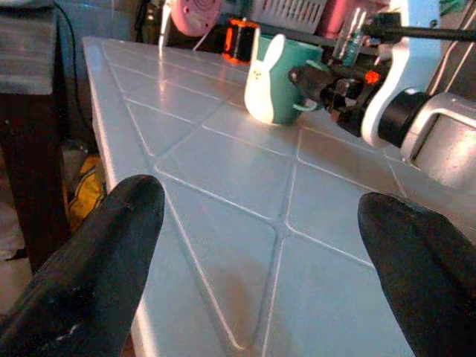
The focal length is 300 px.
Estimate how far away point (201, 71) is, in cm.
54.9
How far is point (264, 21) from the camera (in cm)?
75.9
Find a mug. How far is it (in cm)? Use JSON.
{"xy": [279, 77], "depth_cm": 33.3}
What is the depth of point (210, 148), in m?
0.280
